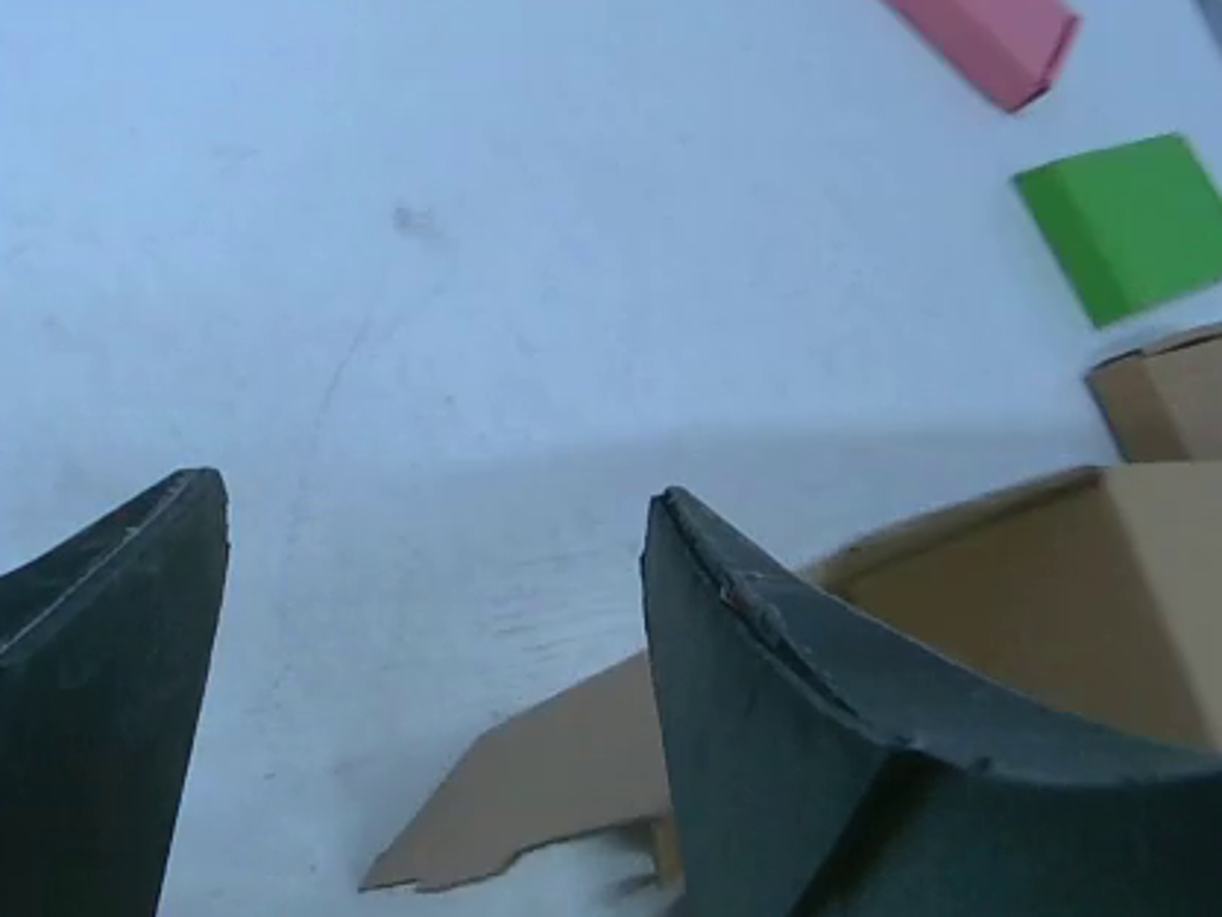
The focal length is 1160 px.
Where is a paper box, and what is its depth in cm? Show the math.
Location: (1135, 221)
Opposite edges: (1106, 151), (1172, 298)
Apparent size = sqrt((1172 - 1106)**2 + (298 - 151)**2) = 161 px
Actual size ~ 8.2 cm
Depth = focal length * actual size / apparent size = 1160 * 8.2 / 161 = 59.1 cm
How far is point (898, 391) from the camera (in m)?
0.480
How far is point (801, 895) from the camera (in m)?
0.076
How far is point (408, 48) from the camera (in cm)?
43.5
